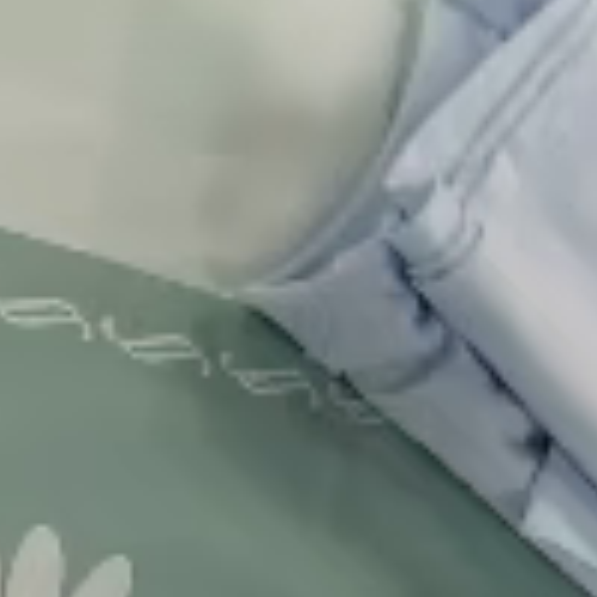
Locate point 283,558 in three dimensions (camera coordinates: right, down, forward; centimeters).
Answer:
(-0.4, 7.0, 38.5)

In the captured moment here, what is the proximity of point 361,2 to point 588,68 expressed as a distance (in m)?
0.08

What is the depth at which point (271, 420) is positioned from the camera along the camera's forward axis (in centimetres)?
39.2

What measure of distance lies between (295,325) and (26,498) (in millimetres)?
93

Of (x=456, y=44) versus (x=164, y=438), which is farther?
(x=456, y=44)

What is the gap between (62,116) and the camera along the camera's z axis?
0.38 meters

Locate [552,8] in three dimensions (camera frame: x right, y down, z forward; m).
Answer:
(0.082, -0.093, 0.473)

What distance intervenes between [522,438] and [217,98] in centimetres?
13.7

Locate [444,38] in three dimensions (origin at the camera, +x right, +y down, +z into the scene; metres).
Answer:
(0.045, -0.079, 0.451)

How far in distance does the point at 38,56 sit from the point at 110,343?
0.247ft

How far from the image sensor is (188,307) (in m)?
0.39

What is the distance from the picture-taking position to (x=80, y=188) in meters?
0.38

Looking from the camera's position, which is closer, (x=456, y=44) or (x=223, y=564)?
(x=223, y=564)

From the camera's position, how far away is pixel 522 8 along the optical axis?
468 mm

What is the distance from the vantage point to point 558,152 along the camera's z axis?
1.513ft

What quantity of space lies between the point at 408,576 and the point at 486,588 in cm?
2.9

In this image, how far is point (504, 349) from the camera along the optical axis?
429 millimetres

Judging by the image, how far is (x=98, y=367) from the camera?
0.37 meters

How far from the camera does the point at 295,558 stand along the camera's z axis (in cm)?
38.7

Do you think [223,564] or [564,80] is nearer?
[223,564]

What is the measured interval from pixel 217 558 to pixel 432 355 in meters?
0.09
